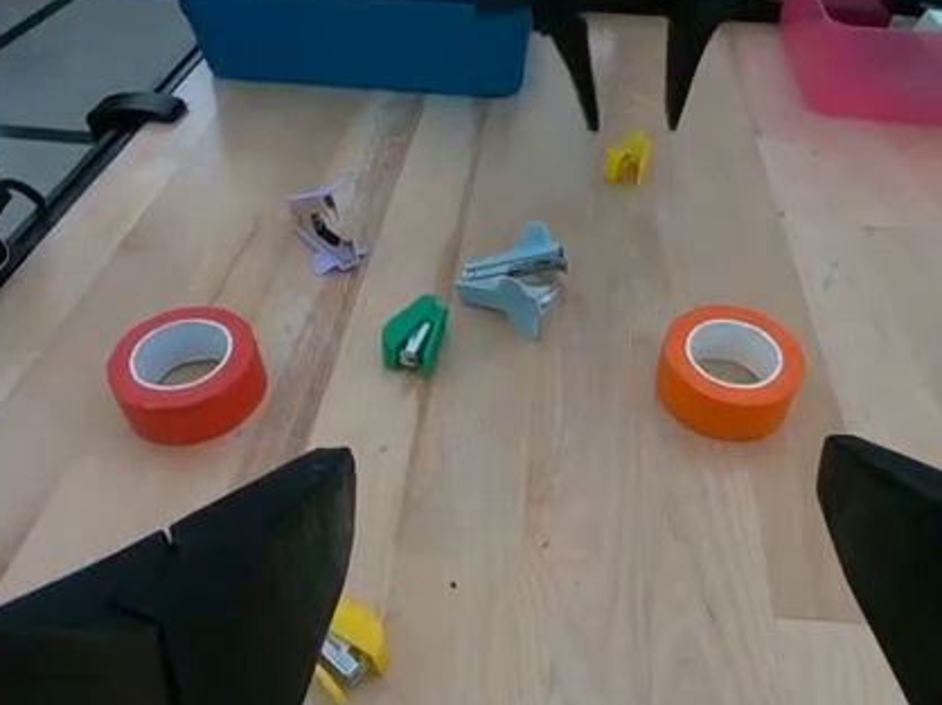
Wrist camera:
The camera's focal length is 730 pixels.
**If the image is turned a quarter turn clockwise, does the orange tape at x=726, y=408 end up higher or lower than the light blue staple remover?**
lower

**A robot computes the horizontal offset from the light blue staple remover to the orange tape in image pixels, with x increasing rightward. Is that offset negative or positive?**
positive

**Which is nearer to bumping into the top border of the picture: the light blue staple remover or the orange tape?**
the light blue staple remover

